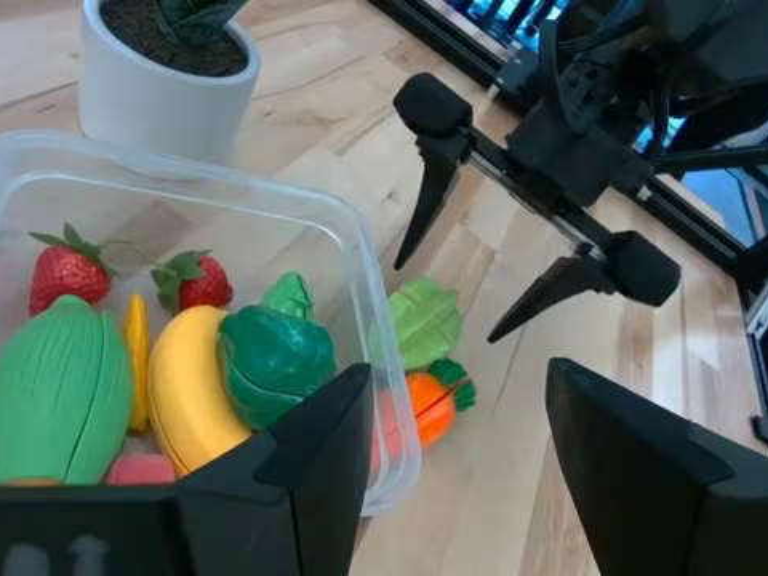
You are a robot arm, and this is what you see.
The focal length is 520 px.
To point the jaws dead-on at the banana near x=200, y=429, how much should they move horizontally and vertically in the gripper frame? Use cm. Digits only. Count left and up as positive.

(9.5, -6.8)

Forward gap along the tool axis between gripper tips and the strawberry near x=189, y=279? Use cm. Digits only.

14.5

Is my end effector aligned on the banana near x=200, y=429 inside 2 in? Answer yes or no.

no

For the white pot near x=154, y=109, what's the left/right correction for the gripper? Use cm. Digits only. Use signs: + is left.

15.2

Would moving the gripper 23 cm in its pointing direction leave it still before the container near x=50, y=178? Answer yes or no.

no

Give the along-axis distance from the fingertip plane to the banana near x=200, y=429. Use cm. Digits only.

8.1

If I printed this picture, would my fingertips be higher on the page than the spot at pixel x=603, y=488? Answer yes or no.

yes

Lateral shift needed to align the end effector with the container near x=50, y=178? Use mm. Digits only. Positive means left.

164

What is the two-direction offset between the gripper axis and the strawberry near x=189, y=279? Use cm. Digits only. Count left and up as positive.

(11.9, -2.5)

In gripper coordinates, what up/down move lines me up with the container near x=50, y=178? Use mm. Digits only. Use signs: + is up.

27

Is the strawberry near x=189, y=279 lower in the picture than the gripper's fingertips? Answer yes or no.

no

